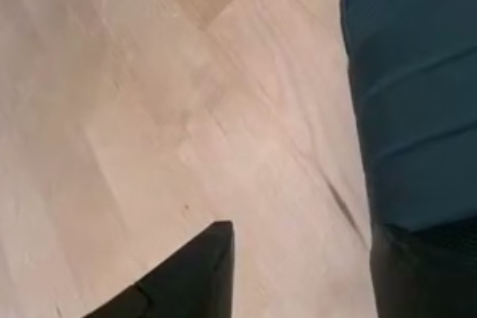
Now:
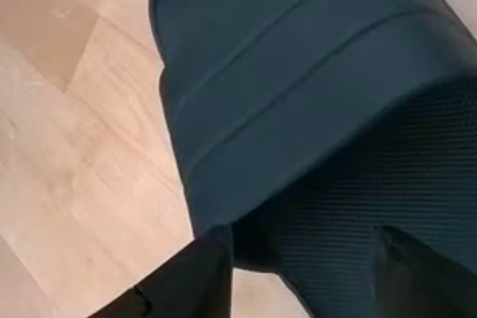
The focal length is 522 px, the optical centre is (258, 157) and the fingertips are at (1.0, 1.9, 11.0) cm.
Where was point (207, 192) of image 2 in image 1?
[397, 189]
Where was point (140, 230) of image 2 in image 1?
[251, 195]
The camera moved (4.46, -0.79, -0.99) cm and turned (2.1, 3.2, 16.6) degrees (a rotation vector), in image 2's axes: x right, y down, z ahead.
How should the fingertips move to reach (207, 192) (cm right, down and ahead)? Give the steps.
Same point in image 1: (397, 189)
Lens distortion: small
Without the rotation = (397, 189) rotated by (-2.1, -3.2, -16.6) degrees = (373, 171)
Shift in x = 373 - 207 = 166 px
Pixels from centre = 373 - 258 = 115 px
Depth = (focal length * move right - pixels from centre * move ahead) / shift = (522 * 4.46 - 115 * (-0.99)) / 166 = (2328.12 - (-113.85)) / 166 = 2441.97 / 166 = 14.7 cm
Right of the camera = (x - centre x) * depth / focal length = (207 - 258) * 14.7 / 522 = -1.4 cm
Down from the camera = (y - centre y) * depth / focal length = (192 - 157) * 14.7 / 522 = 1.0 cm
From the fingertips = (right, down, depth) - fingertips = (-1.4, 1.0, 14.7) - (1.0, 1.9, 11.0) = (-2.4, -0.9, 3.7) cm
Between the fingers? no
